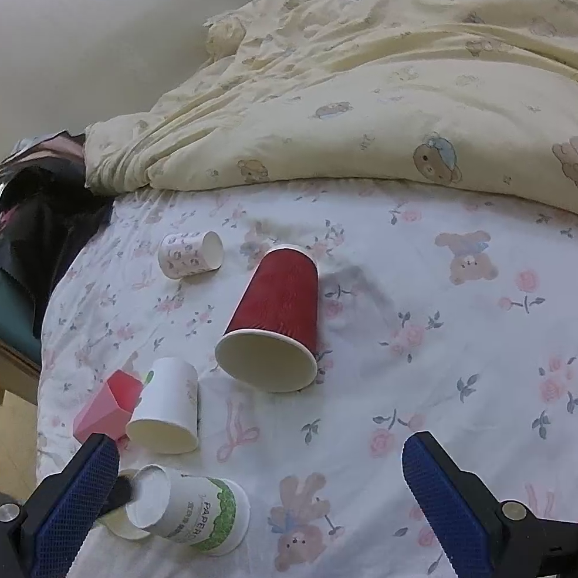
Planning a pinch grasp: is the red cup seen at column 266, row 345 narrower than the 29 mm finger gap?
No

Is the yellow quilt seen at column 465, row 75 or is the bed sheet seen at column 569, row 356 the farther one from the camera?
The yellow quilt

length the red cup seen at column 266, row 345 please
128 mm

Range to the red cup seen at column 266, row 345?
279 mm

